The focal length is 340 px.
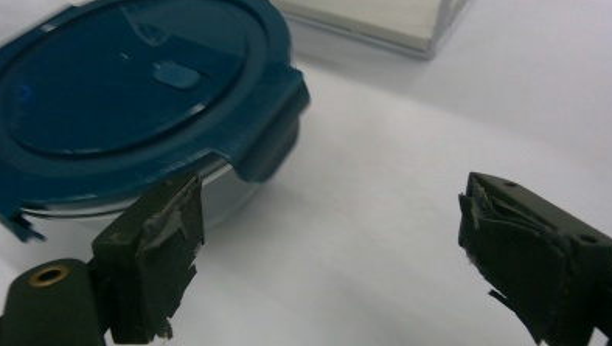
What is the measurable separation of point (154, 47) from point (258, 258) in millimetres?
113

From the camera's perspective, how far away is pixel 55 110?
0.457 ft

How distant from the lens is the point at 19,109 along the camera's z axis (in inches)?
5.57

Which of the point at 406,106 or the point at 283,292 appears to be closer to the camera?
the point at 283,292

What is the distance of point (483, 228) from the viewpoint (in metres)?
0.085

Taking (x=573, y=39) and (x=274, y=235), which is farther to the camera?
(x=573, y=39)

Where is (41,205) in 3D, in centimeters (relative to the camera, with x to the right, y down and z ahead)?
(-9.1, 1.1, 11.5)

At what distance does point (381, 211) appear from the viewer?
0.177 meters

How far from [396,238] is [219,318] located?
3.61 inches

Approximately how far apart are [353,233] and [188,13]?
14.2 cm

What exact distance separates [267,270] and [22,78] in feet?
0.475

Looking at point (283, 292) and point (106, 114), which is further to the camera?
point (283, 292)

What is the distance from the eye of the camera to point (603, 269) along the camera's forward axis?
0.064 m

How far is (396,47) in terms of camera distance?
247 mm

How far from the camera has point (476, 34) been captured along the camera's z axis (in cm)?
25.5

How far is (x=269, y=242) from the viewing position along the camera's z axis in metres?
0.171

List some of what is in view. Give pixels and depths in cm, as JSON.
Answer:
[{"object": "container", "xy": [131, 103], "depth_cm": 13.7}]

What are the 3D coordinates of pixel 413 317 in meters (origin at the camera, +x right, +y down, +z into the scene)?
(0.047, 0.063, 0.147)
